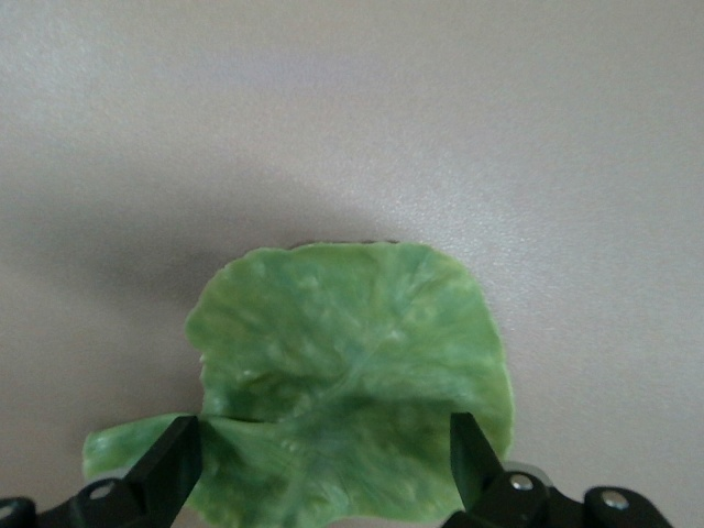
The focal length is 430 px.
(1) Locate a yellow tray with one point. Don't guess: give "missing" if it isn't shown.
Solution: missing
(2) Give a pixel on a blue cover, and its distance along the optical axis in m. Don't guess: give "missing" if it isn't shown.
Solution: missing
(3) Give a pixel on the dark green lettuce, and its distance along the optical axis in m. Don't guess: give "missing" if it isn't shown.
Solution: (352, 342), 0.147 m
